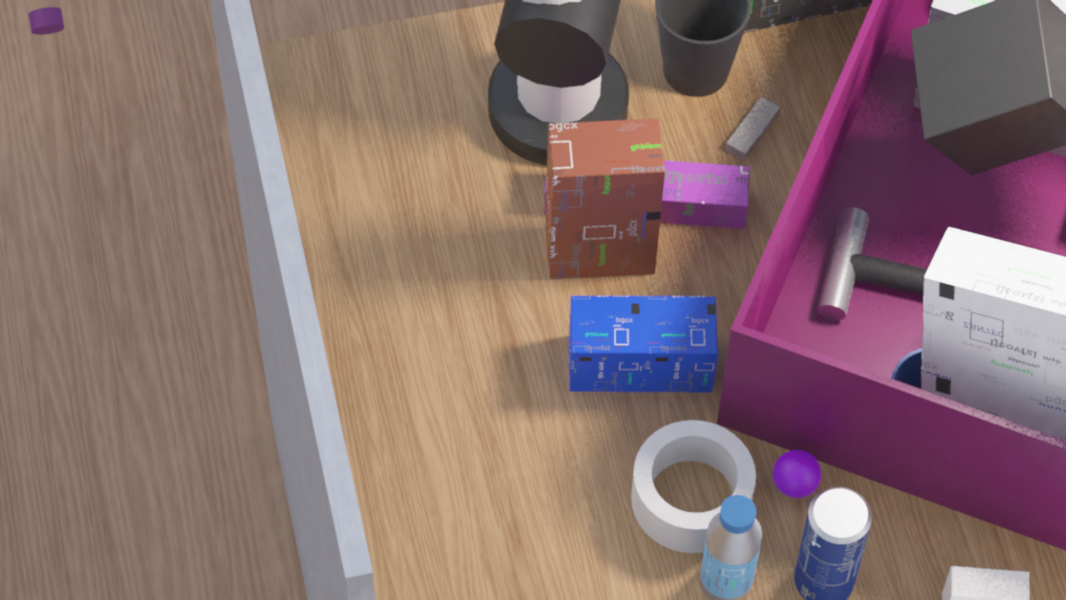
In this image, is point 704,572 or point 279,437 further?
point 279,437

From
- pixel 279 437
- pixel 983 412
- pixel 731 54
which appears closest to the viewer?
pixel 983 412

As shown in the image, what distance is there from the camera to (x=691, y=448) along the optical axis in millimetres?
2421

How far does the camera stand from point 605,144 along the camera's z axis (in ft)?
7.89

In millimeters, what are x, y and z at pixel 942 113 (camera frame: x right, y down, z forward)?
(360, -164, 2385)

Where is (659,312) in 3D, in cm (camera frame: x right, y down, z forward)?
(11.3, 1.2, 243.6)

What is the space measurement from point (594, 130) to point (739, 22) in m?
0.27

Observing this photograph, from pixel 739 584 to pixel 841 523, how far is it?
122 mm

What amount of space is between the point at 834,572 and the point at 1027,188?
493 millimetres

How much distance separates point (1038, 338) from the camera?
225.4 centimetres

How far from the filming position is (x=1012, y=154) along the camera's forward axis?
95.50 inches

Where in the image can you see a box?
(642, 343)

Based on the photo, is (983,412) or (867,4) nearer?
(983,412)

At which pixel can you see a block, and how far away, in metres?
(753,128), 2.611 metres

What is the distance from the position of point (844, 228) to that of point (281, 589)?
1.00 meters

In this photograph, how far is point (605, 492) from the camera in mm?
2424

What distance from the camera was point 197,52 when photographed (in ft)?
11.94

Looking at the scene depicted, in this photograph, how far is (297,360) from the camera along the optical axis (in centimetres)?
207.9

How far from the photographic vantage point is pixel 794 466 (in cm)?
239.2
